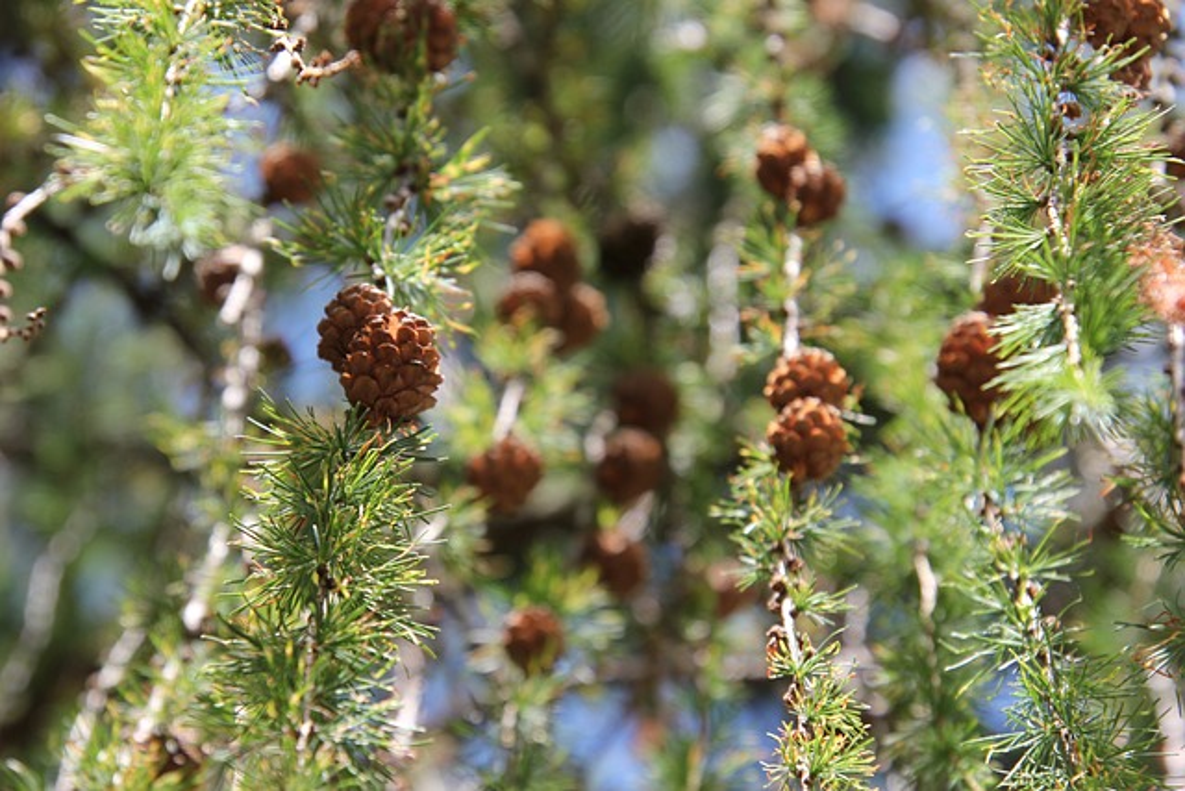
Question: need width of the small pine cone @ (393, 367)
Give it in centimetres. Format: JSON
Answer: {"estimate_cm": 2.0}

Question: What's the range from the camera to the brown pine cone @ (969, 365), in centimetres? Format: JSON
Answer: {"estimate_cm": 42.3}

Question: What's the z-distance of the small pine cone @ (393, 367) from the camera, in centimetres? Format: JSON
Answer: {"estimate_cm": 38.3}

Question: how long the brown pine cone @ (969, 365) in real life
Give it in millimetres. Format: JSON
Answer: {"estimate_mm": 27}

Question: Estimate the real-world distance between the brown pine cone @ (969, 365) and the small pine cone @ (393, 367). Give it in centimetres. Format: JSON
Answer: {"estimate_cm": 13.8}

